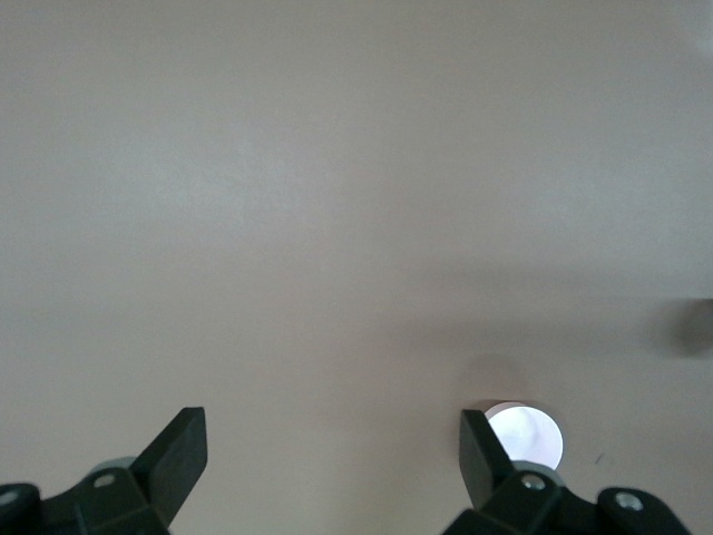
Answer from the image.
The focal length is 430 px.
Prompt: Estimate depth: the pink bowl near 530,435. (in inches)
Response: Roughly 24.1 in

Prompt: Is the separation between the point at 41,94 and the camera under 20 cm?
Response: No

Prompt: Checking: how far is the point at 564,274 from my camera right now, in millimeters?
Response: Roughly 607 mm

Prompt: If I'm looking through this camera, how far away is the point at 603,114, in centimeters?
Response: Roughly 58.3 cm

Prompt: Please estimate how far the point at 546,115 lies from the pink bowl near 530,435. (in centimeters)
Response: Roughly 44.8 cm

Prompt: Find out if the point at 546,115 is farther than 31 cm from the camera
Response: Yes

